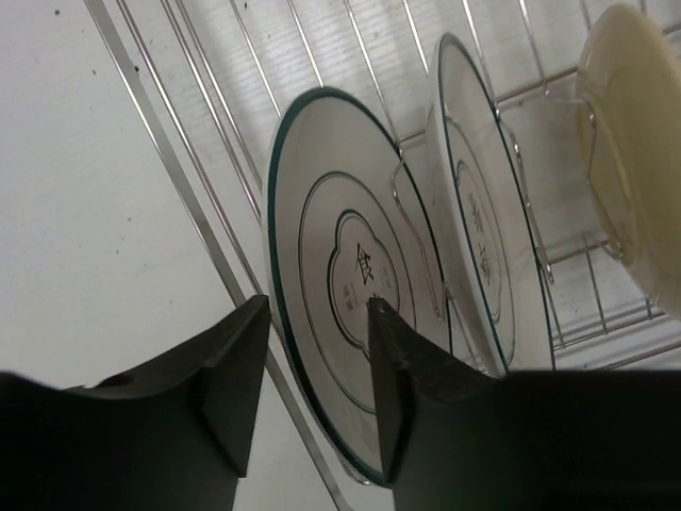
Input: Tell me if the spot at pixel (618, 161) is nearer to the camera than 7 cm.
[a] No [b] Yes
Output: a
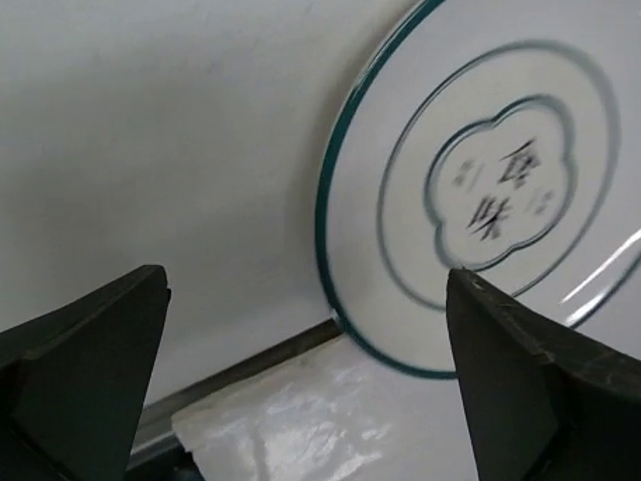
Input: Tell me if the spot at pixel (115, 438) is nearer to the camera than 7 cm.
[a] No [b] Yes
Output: a
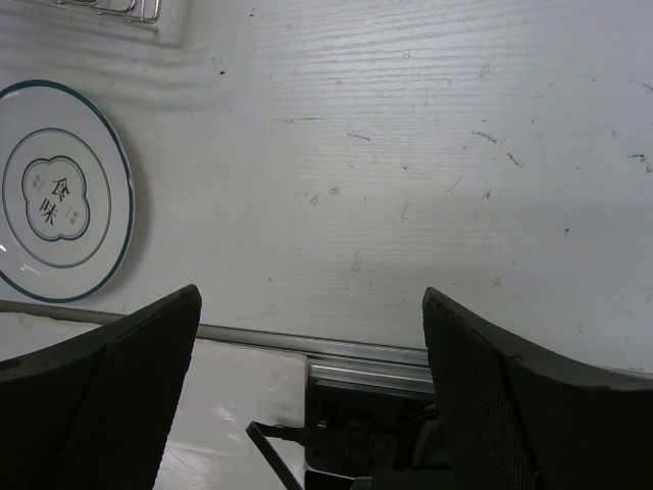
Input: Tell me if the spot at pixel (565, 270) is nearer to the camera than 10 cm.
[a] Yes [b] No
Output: b
